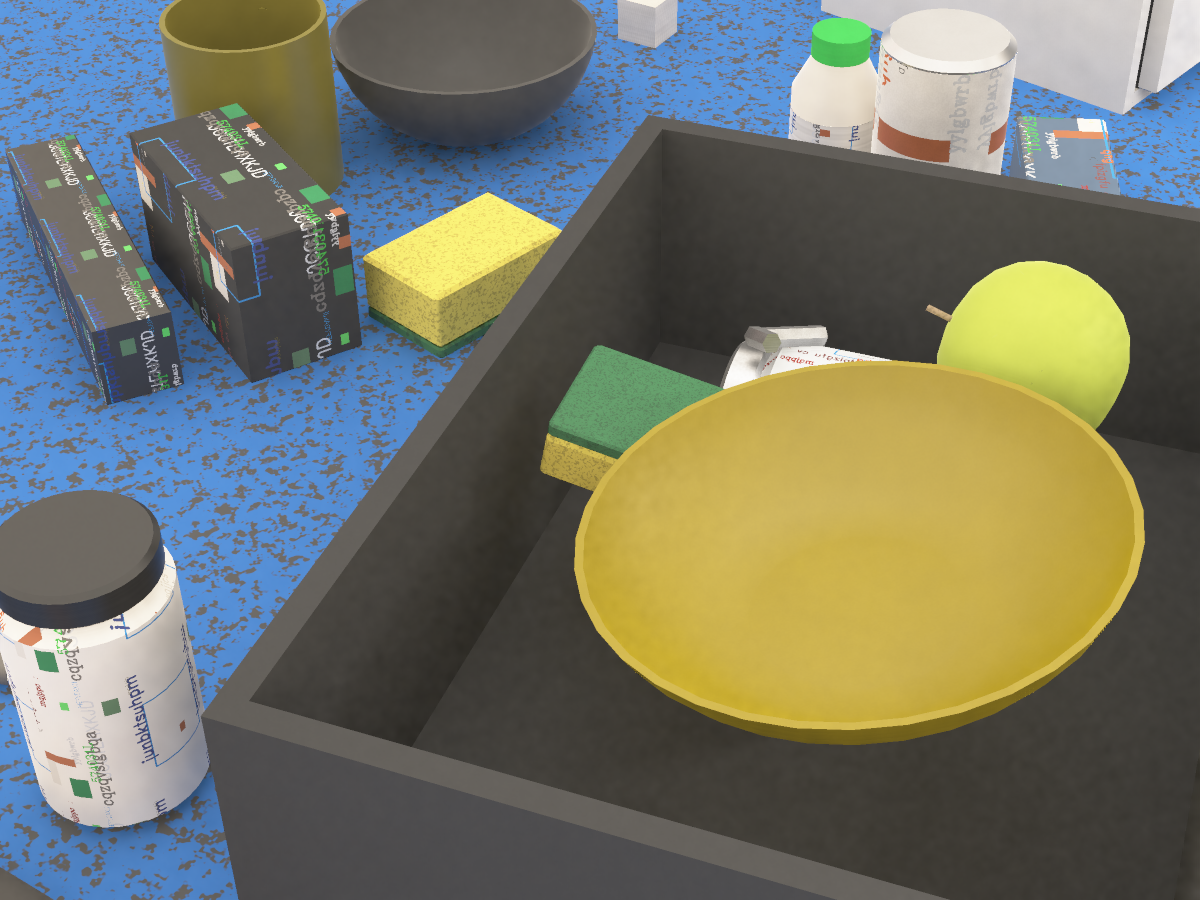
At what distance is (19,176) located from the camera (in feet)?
3.180

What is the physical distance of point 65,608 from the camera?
2.007ft

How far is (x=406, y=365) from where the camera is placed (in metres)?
0.908

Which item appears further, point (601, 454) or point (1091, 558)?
point (601, 454)

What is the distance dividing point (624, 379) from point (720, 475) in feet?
0.212

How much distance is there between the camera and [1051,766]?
0.697m

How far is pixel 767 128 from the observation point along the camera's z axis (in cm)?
109.0

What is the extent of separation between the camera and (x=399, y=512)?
0.647m

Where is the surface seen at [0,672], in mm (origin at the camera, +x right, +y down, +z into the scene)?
(-234, 87, 731)

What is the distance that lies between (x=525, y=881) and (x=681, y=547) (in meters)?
0.160

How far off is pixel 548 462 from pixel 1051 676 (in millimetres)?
228

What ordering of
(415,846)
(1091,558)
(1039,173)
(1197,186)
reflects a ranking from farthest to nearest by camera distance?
(1197,186)
(1039,173)
(1091,558)
(415,846)

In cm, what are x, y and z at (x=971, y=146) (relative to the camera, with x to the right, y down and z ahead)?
(18.1, -14.8, 91.3)

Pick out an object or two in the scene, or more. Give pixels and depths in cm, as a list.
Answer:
- hex key [785, 337]: 78.1 cm
- sponge [455, 272]: 90.5 cm

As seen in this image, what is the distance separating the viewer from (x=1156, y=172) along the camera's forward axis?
41.14 inches

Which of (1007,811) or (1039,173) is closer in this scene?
(1007,811)

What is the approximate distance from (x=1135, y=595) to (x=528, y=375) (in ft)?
0.872

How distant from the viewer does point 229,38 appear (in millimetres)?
1040
